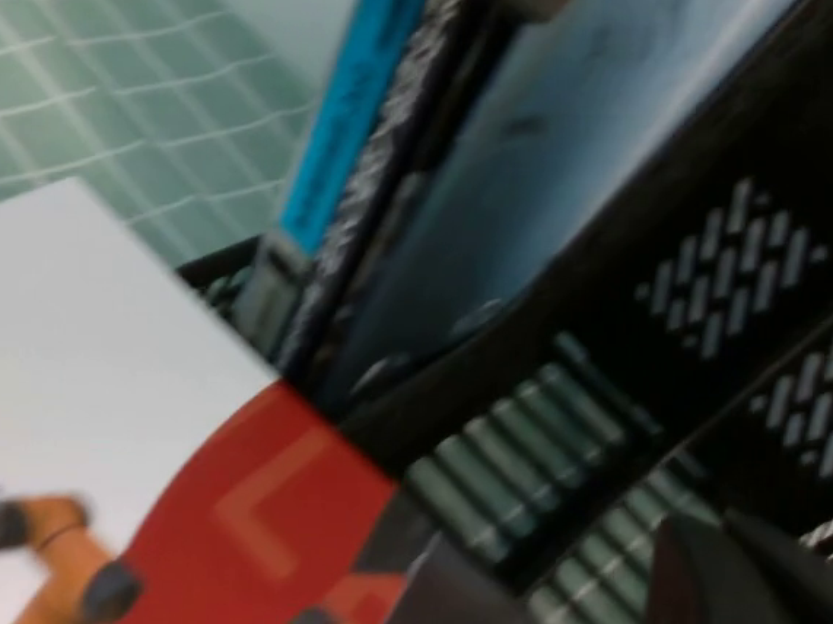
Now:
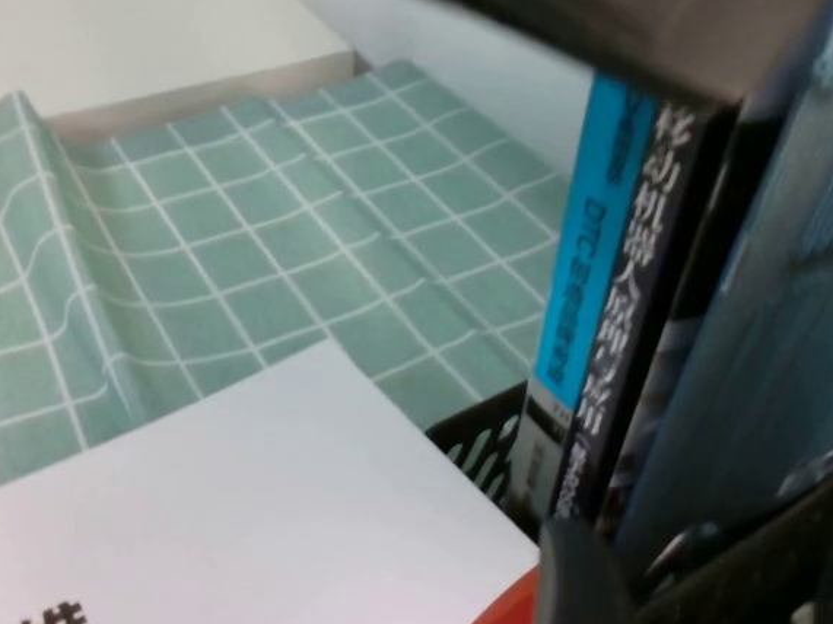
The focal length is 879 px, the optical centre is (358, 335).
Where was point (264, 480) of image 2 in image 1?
[15, 295]
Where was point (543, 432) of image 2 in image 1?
[280, 276]
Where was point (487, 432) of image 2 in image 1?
[221, 279]
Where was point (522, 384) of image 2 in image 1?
[257, 236]
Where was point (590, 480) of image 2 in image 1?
[319, 315]
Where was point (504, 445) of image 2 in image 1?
[232, 293]
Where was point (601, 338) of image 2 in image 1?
[350, 189]
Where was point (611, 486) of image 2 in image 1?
[336, 319]
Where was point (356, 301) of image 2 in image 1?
[72, 153]
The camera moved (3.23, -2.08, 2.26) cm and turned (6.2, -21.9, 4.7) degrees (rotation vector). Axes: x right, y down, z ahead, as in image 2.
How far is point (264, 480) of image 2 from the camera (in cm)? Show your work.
In image 1: (15, 295)
Lens distortion: small
Without the rotation = (15, 295) rotated by (-6.2, 21.9, -4.7) degrees = (368, 404)
Shift in x = 368 - 264 = 104 px
Pixels from centre = 368 - 358 = 10 px
Depth = (focal length * move right - pixels from centre * move ahead) / shift = (879 * 3.23 - 10 * 2.26) / 104 = (2839.17 - 22.6) / 104 = 2816.57 / 104 = 27.1 cm
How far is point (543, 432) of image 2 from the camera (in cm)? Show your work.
In image 1: (280, 276)
Lens distortion: small
Without the rotation = (280, 276) rotated by (-6.2, 21.9, -4.7) degrees = (623, 364)
Shift in x = 623 - 543 = 80 px
Pixels from centre = 623 - 358 = 265 px
Depth = (focal length * move right - pixels from centre * move ahead) / shift = (879 * 3.23 - 265 * 2.26) / 80 = (2839.17 - 598.9) / 80 = 2240.27 / 80 = 28.0 cm
